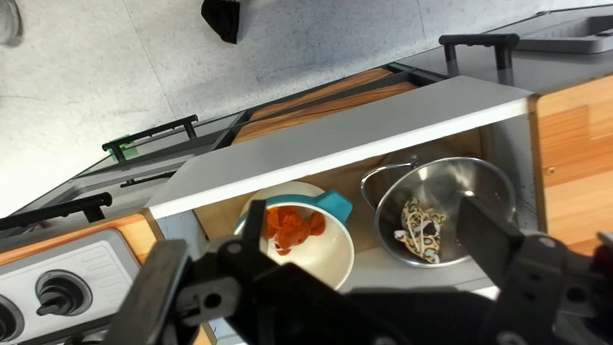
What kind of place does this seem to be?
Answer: A kitchen or play kitchen
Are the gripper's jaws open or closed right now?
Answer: They look open
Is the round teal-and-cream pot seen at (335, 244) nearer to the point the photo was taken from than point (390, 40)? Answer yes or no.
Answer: yes
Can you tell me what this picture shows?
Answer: A robot gripper hovers over an open drawer or compartment holding a cream and teal container with something orange in it and a metal pot with a leopard-print item inside.
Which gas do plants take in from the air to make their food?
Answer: Carbon dioxide
